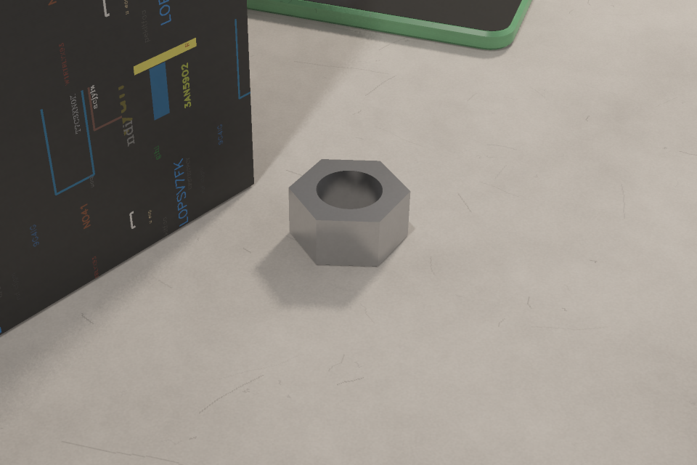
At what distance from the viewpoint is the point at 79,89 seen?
29.7 centimetres

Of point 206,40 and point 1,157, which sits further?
point 206,40

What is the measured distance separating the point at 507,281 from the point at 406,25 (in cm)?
15.4

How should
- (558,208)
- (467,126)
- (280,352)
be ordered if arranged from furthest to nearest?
(467,126), (558,208), (280,352)

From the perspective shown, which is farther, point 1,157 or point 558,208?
point 558,208

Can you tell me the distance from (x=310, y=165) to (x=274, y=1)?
112mm

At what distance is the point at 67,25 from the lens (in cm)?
28.5

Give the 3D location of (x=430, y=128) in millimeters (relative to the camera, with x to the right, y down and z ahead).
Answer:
(29, -37, 402)

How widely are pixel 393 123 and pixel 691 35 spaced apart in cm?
14.4

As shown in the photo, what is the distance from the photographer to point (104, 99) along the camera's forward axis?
12.01 inches

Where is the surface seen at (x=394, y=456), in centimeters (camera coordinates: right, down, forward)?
(1.1, 5.6, 28.1)

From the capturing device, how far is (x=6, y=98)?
0.280m

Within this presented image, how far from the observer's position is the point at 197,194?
1.155 ft

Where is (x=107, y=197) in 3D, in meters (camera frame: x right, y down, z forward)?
(-0.069, -0.010, 0.322)

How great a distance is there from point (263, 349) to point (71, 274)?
61mm

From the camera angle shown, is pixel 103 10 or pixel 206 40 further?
pixel 206 40

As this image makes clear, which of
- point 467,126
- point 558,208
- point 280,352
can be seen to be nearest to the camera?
point 280,352

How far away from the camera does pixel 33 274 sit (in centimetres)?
31.2

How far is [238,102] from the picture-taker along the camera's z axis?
34.9cm

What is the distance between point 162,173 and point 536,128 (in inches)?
5.59

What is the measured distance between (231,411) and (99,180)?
0.251 ft

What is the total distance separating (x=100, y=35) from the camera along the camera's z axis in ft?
0.967

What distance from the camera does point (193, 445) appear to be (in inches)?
11.14
